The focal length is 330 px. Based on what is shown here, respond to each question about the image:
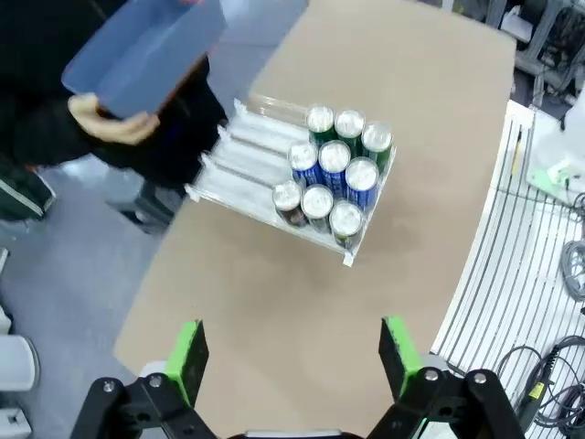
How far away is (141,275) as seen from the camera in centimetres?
166.9

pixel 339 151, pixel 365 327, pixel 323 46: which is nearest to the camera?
pixel 339 151

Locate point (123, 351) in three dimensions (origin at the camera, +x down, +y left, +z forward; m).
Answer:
(0.297, 0.389, 0.643)

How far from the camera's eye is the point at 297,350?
1.922 ft

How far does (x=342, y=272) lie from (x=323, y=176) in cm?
18.6

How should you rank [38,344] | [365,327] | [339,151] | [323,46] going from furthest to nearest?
[38,344], [323,46], [365,327], [339,151]

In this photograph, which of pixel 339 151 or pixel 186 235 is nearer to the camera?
pixel 339 151

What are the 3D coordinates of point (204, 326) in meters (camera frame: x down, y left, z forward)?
(0.213, 0.181, 0.627)

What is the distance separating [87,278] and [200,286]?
60.37 inches

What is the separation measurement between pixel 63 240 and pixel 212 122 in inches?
65.94

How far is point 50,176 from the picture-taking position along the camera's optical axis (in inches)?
80.72

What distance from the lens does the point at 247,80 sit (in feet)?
6.29

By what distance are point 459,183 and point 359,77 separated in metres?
0.33

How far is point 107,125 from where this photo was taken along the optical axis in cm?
42.5

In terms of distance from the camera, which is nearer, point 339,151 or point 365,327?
point 339,151

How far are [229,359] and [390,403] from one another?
321mm

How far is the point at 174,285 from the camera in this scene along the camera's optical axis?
66.2cm

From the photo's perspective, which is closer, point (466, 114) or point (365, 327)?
point (365, 327)

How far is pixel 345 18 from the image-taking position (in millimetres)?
769

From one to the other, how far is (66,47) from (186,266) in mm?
510

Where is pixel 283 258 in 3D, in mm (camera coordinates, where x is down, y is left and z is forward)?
(71, 19, 637)

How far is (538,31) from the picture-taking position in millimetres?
1187

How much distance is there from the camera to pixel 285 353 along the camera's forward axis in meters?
0.59
